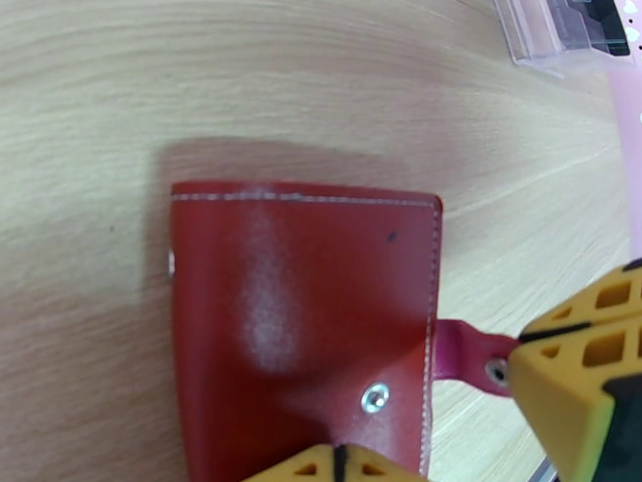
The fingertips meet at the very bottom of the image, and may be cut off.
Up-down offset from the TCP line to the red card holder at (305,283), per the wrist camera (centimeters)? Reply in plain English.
In the gripper frame, the vertical correction needed to align with the red card holder at (305,283) is 4.0 cm up.
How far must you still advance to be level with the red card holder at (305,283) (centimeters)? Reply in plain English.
Ignoring sideways offset, the red card holder at (305,283) is ahead of the fingertips along the approach axis by 1.7 cm.
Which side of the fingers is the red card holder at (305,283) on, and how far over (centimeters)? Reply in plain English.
The left/right displacement of the red card holder at (305,283) relative to the tool tip is 0.8 cm left.
